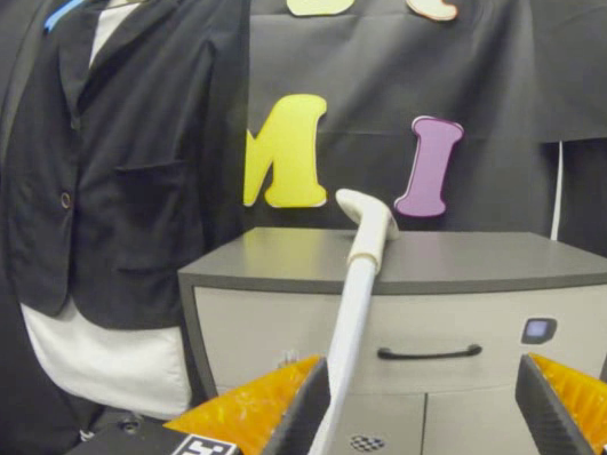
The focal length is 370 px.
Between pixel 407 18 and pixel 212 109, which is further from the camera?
pixel 407 18

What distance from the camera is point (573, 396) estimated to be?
3.26 inches

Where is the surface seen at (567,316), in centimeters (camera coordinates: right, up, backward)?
(29.5, -12.5, -33.4)

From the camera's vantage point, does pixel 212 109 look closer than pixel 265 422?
No

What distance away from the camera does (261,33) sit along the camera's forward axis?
34.94 inches

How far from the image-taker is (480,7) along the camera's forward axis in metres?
0.816

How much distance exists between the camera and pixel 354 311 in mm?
304

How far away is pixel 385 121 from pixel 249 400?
89.9cm

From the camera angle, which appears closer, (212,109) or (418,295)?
(418,295)

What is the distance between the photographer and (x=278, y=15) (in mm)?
878

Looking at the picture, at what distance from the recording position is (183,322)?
47.5 cm

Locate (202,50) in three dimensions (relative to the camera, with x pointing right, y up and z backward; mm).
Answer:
(-171, 283, -469)

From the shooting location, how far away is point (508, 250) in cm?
46.5

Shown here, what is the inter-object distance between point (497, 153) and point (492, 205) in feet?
0.548

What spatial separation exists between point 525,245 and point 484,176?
46.9cm

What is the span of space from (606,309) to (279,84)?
0.902m

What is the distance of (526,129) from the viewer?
0.846m

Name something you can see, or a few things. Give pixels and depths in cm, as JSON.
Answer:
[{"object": "grey cabinet", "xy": [486, 258], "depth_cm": 43.2}, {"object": "black suit jacket", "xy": [127, 144], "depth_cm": 46.6}, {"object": "white garment steamer wand", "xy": [350, 327], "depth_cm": 29.6}, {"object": "drawer handle", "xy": [430, 353], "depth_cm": 36.8}]
